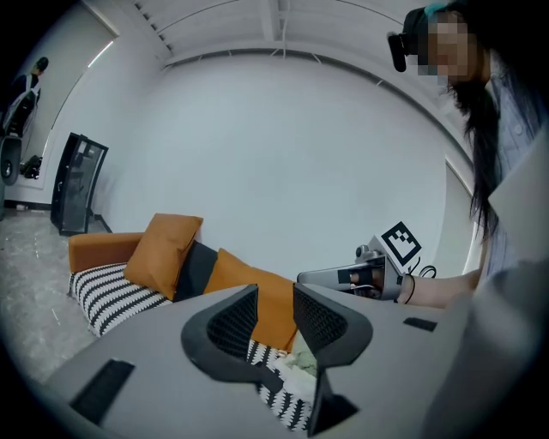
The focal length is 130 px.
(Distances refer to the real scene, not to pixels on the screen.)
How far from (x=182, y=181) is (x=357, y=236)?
4.135 ft

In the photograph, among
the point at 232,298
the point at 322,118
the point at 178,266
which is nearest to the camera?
the point at 232,298

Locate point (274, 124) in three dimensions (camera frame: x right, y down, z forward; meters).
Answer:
(0.002, -0.673, 0.783)

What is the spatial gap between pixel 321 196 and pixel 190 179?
35.81 inches

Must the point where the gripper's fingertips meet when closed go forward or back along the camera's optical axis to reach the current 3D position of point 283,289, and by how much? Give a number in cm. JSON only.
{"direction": "forward", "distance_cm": 46.1}

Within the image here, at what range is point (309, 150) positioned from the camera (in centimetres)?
75.4

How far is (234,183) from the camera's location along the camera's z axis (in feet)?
2.605

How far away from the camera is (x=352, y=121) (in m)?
0.723

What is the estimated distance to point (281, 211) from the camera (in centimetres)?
75.7

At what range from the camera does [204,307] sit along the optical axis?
6.8cm

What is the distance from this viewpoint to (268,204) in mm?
767

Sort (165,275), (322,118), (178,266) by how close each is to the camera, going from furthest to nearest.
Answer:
1. (322,118)
2. (178,266)
3. (165,275)

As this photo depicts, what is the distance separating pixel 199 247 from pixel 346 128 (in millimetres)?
1285

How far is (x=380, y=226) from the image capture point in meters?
0.699

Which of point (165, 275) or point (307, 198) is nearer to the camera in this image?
point (165, 275)

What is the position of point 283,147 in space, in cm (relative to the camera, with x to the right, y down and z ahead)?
(5.7, -47.4, 77.1)

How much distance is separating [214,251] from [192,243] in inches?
6.23

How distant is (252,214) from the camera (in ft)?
2.535

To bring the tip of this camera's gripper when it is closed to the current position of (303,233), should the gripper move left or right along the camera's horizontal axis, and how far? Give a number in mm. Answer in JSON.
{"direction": "right", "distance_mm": 158}

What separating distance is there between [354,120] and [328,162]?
0.448 m

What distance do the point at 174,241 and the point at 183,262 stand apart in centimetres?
14.5

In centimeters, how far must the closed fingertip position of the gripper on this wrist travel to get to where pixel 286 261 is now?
65.8

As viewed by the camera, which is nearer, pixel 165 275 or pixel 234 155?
pixel 165 275

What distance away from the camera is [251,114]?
31.59 inches

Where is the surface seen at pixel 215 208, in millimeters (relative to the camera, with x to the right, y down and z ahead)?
(-383, -80, 799)

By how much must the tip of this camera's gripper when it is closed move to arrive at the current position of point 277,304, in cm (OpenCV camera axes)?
(0.5, 33.1, 42.3)

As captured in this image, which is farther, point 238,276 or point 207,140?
point 207,140
